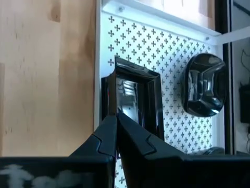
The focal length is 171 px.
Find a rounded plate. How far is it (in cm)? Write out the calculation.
Location: (204, 84)
Opposite edges: (203, 53), (203, 116)
Size in the image = 116 - 53 = 63 px
True size ≈ 8.4 cm
Depth = focal length × true size / size in the image = 171 × 8.4 / 63 = 22.8 cm
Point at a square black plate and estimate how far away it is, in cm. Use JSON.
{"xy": [133, 100], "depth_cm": 16.4}
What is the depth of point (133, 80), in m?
0.165
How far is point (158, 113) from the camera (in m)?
0.159
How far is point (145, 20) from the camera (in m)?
0.209
